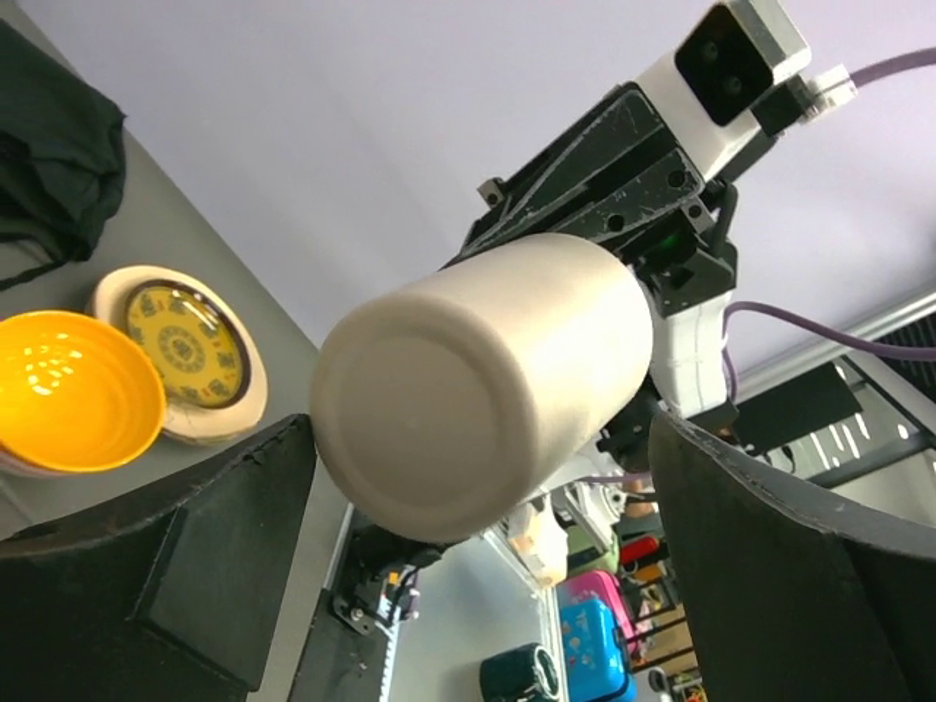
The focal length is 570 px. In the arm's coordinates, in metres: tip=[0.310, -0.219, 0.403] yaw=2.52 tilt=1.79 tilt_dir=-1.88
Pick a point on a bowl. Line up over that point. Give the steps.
Bowl: pixel (82, 395)
Spot straight below the gripper: (479, 425)
Error right in the image ≈ -0.066 m
Error up in the image ≈ 0.240 m
Image right, in the arm's axes = (cos(yaw), sin(yaw)) = (cos(2.52), sin(2.52)) = (-0.813, 0.582)
Image up, in the arm's axes = (-sin(yaw), cos(yaw)) = (-0.582, -0.813)
Move = error right * image right + error up * image up = -0.066 * (-0.813, 0.582) + 0.240 * (-0.582, -0.813) = (-0.086, -0.234) m
New position = tip + move = (0.310, -0.219) + (-0.086, -0.234) = (0.224, -0.453) m
Length of the move = sqrt((-0.086)^2 + (-0.234)^2) = 0.249 m
Lined up before the move (within 0.02 m)? 0.249 >= 0.02, so no
